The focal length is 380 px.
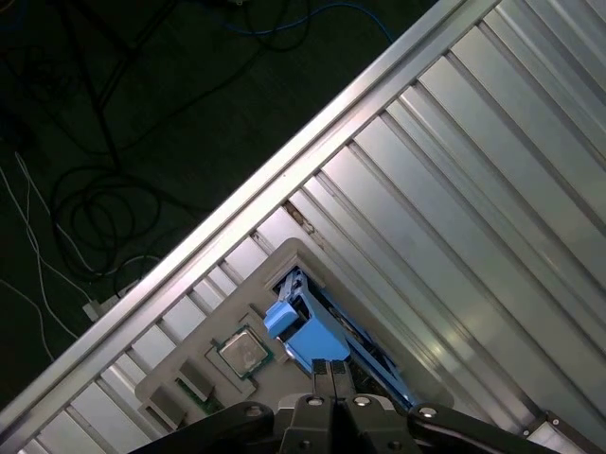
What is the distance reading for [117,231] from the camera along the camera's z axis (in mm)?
1184

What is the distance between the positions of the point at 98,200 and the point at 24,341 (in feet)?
1.74

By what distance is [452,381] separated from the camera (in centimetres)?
34.9

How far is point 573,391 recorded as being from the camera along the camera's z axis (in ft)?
1.15

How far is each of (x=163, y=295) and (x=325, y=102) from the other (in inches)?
37.98

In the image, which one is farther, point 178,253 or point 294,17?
point 294,17

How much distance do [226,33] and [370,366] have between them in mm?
1209

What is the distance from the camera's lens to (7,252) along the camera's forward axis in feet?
3.93

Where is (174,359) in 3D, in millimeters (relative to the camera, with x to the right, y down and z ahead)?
(-117, 116, 339)

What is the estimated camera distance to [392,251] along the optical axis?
0.35 meters

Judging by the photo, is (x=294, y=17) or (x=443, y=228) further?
(x=294, y=17)

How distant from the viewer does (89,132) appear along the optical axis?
116.8 centimetres

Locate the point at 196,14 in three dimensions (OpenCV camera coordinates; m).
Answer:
(-0.331, -0.677, 1.152)

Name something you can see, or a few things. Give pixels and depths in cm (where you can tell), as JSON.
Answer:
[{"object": "disk", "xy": [308, 333], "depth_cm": 18.5}, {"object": "grey tray", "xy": [284, 259]}, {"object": "processor chip", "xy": [243, 351], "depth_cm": 32.7}]

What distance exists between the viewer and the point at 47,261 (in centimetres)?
119.4

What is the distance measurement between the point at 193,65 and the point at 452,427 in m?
1.26

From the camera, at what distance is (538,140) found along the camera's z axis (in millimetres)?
343
